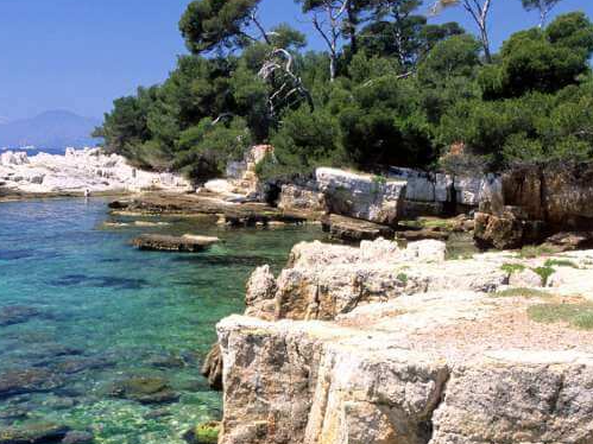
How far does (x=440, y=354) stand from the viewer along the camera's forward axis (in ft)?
27.8

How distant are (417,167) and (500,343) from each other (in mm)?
39301

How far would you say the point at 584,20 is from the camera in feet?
142

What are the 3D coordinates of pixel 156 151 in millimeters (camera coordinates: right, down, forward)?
(-13486, -6777, 67747)

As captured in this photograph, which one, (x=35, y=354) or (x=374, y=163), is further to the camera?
(x=374, y=163)

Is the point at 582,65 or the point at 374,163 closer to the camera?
the point at 582,65

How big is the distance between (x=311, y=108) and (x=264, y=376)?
170ft

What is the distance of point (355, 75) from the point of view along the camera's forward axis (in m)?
57.6

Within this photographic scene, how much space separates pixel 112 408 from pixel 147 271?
52.0ft

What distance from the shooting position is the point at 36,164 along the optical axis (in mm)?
76890

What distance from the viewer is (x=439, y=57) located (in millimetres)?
57972

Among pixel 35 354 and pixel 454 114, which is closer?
pixel 35 354

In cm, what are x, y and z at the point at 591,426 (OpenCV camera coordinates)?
(310, 220, 798)

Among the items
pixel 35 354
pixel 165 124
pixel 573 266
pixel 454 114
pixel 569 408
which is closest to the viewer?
pixel 569 408

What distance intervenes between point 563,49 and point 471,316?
3147cm

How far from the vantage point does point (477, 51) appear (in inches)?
2345

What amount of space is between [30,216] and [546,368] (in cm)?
4881

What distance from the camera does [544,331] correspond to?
9733 millimetres

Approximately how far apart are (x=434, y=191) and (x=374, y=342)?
124ft

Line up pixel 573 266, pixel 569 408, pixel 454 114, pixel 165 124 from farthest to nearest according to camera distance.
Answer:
pixel 165 124 → pixel 454 114 → pixel 573 266 → pixel 569 408

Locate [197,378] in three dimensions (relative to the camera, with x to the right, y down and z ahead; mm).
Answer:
(-2495, 3954, 17684)

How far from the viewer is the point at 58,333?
21169 millimetres

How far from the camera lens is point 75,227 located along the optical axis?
45115 mm
